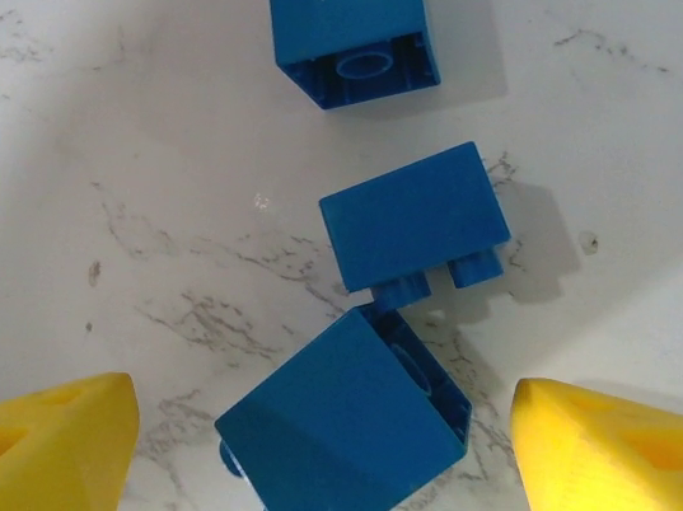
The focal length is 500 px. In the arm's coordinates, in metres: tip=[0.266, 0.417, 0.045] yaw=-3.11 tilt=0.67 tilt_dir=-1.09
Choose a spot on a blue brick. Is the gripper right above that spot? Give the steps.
Blue brick: pixel (360, 421)
Going straight down, the gripper lands at: (324, 403)
Gap right in the image ≈ 0.007 m
Gap up in the image ≈ -0.002 m
Image right, in the arm's axes = (cos(yaw), sin(yaw)) = (cos(-3.11), sin(-3.11)) = (-1.000, -0.032)
Image up, in the arm's axes = (-sin(yaw), cos(yaw)) = (0.032, -1.000)
Move = gap right × image right + gap up × image up = 0.007 × (-1.000, -0.032) + (-0.002) × (0.032, -1.000) = (-0.007, 0.002) m
Goal = tip + move = (0.266, 0.417) + (-0.007, 0.002) = (0.259, 0.419) m
Distance to move = √((-0.007)² + 0.002²) = 0.007 m
Lined up (within 0.02 m)? 0.007 < 0.02, so yes
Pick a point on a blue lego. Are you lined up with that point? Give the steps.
Blue lego: pixel (349, 15)
Going straight down, the gripper lands at: (324, 403)
Gap right in the image ≈ 0.006 m
Gap up in the image ≈ 0.076 m
Image right, in the arm's axes = (cos(yaw), sin(yaw)) = (cos(-3.11), sin(-3.11)) = (-1.000, -0.032)
Image up, in the arm's axes = (-sin(yaw), cos(yaw)) = (0.032, -1.000)
Move = gap right × image right + gap up × image up = 0.006 × (-1.000, -0.032) + 0.076 × (0.032, -1.000) = (-0.004, -0.076) m
Goal = tip + move = (0.266, 0.417) + (-0.004, -0.076) = (0.262, 0.341) m
Distance to move = √((-0.004)² + (-0.076)²) = 0.076 m
Lined up (within 0.02 m)? 0.076 ≥ 0.02, so no
